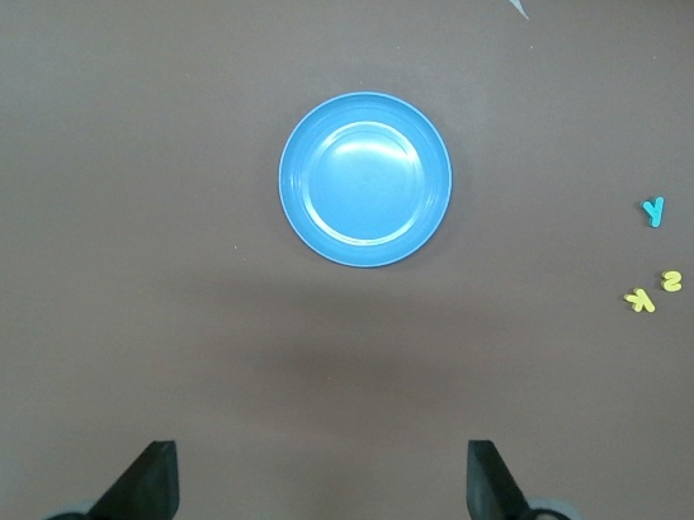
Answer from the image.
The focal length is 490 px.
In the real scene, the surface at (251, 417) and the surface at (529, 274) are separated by 394 mm, point to point.
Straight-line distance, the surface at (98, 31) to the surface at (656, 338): 760 mm.
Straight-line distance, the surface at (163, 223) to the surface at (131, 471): 514 mm.
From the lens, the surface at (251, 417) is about 636 mm away.
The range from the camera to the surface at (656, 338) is 591 mm.
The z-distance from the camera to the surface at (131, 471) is 129 mm.
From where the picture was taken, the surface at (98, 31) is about 573 mm away.
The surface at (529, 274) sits 588 mm from the camera.
